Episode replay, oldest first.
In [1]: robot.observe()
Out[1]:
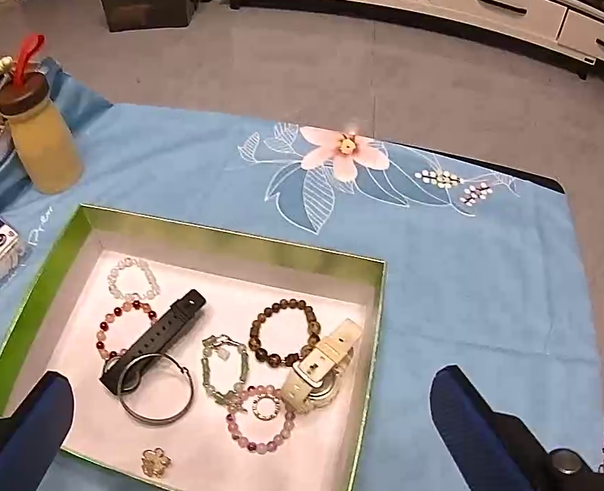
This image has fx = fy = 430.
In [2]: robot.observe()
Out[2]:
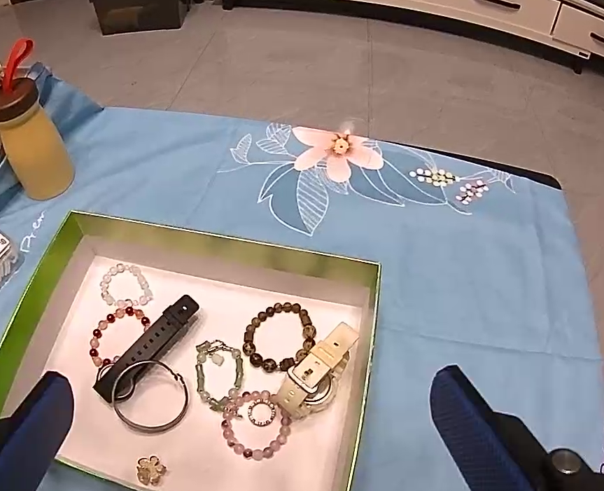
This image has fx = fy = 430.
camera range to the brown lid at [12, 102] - 34.3 cm
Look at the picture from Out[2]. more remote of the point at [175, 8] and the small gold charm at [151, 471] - The point at [175, 8]
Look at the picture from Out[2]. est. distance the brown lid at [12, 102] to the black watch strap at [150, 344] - 28.0 cm
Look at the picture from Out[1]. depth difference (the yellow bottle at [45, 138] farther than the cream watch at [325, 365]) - 10.3 cm
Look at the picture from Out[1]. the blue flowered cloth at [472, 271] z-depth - 42.5 cm
